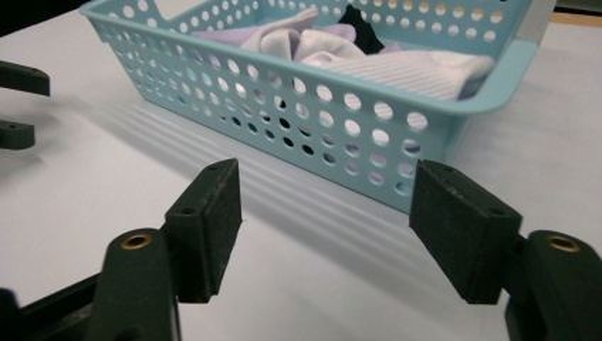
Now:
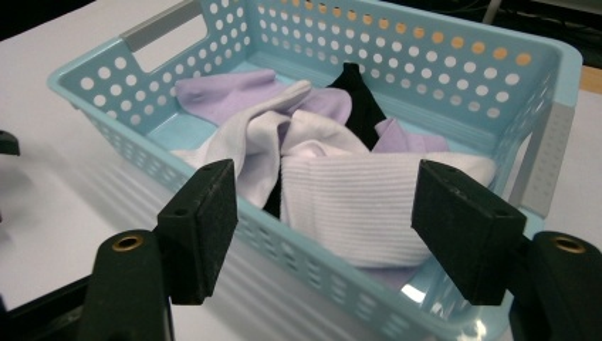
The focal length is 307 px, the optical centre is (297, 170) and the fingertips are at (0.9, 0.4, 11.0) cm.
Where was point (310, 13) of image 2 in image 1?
out of view
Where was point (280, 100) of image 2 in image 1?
[290, 20]
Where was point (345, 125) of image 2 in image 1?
[351, 42]
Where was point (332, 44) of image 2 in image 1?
out of view
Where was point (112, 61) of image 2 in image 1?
[136, 2]
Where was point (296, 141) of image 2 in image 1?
[306, 54]
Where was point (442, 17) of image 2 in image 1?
out of view
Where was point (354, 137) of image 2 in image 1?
[359, 50]
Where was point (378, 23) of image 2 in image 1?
out of view
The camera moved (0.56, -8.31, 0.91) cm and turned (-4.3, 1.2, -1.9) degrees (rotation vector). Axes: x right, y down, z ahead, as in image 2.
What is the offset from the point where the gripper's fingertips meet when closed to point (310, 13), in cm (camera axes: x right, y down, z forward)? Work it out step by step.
Match in image 1: out of view, so can't triangulate
Estimated depth ≈ 28.8 cm
Right of the camera ≈ 1.2 cm
Down from the camera ≈ -14.9 cm
Offset = (right, down, depth) - fingertips = (1.2, -14.9, 28.8) - (0.9, 0.4, 11.0) = (0.3, -15.3, 17.8) cm
Between the fingers? no
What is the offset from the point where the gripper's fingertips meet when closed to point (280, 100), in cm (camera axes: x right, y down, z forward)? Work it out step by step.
Match in image 1: (290, 20)
Lens distortion: small
With the camera's turn undone = (290, 20) rotated by (4.3, -1.2, 1.9) degrees = (289, -10)
Shift in y = -10 - 100 = -110 px
Pixels from centre = -10 - 170 = -180 px
Depth = (focal length * move down - pixels from centre * move ahead) / shift = (307 * (-8.31) - (-180) * 0.91) / (-110) = (-2551.17 - (-163.8)) / (-110) = -2387.37 / (-110) = 21.7 cm
Right of the camera = (x - centre x) * depth / focal length = (280 - 297) * 21.7 / 307 = -1.2 cm
Down from the camera = (y - centre y) * depth / focal length = (100 - 170) * 21.7 / 307 = -4.9 cm
Offset = (right, down, depth) - fingertips = (-1.2, -4.9, 21.7) - (0.9, 0.4, 11.0) = (-2.1, -5.3, 10.7) cm
Between the fingers? no
